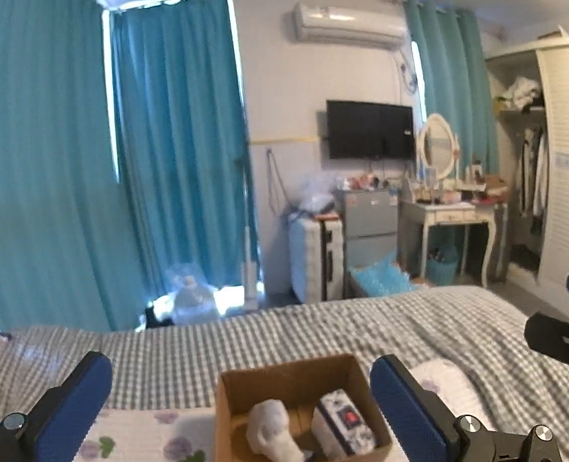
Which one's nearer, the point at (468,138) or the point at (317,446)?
Closer: the point at (317,446)
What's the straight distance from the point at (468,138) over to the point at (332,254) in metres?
It comes to 1.7 m.
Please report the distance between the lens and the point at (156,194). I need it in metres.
Around 2.1 m.
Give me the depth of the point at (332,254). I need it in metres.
I'd say 2.0 m.
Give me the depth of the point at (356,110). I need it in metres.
Close to 2.1 m.
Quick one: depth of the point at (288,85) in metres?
It's 2.1 m away.
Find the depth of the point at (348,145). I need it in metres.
Roughly 2.2 m from the viewpoint.
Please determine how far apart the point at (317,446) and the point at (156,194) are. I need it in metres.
2.1 m
